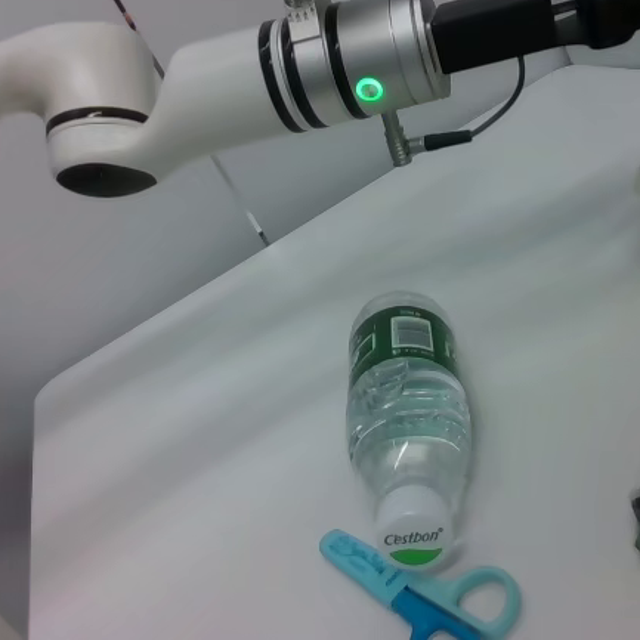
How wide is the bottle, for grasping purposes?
5.7cm.
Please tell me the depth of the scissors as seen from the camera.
36.8cm.
